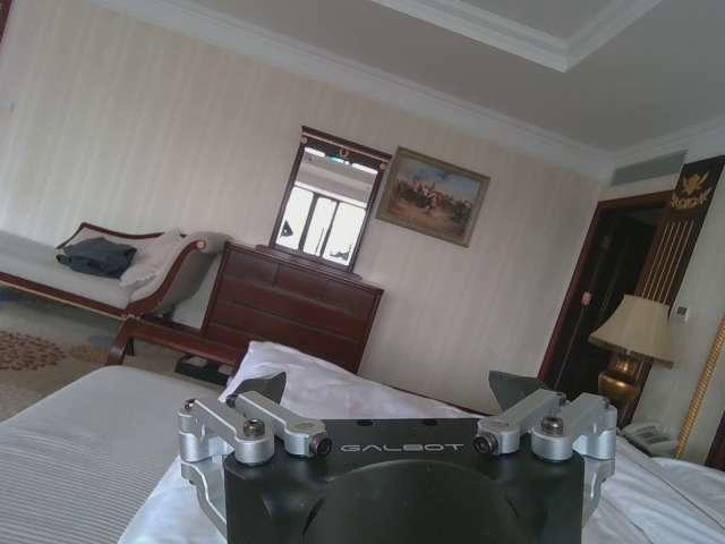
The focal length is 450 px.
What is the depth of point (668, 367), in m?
2.49
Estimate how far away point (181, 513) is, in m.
0.68
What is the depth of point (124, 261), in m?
3.02
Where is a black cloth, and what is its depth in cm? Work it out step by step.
Position in the image: (94, 255)
Edges: (63, 249), (130, 262)
Apparent size = √((130 − 63)² + (262 − 249)²) = 68 px
Physical size ≈ 42.8 cm
Depth = focal length × physical size / apparent size = 450 × 42.8 / 68 = 283.2 cm
